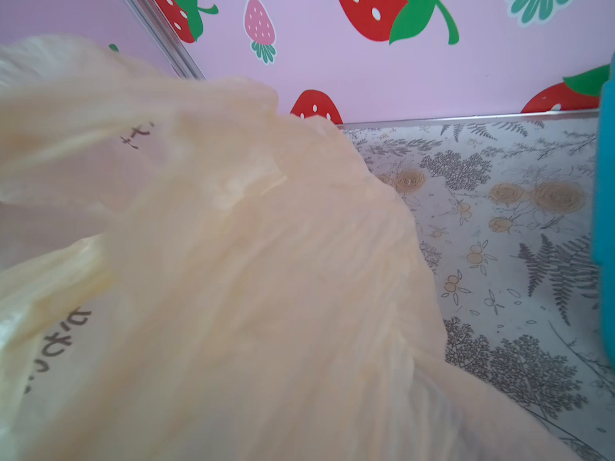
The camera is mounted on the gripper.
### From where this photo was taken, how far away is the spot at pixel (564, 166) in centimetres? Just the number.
25.6

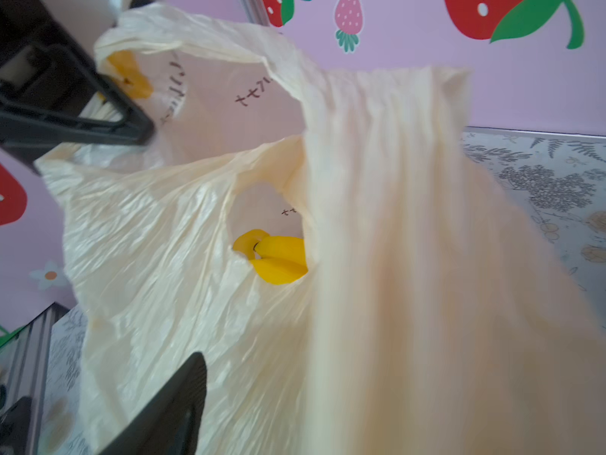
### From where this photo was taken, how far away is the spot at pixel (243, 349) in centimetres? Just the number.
11.9

